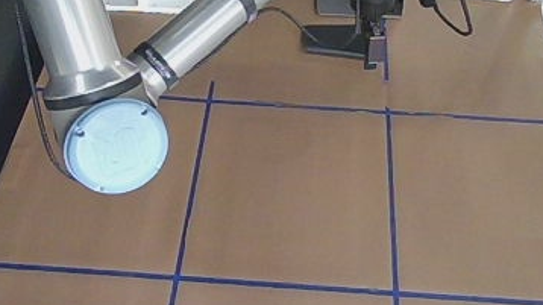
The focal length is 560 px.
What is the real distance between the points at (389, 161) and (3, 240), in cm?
77.1
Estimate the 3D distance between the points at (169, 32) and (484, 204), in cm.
70.5
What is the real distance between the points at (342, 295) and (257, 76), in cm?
53.4
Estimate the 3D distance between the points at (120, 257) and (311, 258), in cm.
35.8
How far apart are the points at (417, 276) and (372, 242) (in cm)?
10.3
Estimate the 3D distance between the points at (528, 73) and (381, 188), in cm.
48.3
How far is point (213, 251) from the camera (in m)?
1.06
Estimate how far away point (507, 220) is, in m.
1.09
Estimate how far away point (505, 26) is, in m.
1.39
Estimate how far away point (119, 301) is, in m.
1.00
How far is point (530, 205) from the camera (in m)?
1.11
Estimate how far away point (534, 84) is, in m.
1.29
